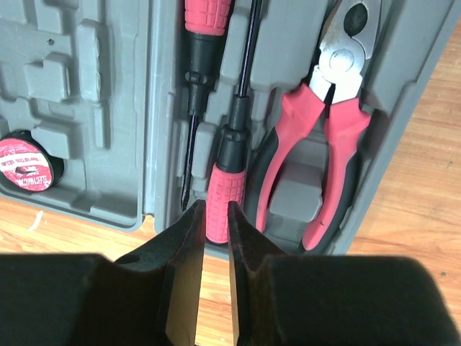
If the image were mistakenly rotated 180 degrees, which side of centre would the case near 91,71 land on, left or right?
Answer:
Right.
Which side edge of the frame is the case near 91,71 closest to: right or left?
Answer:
Left.
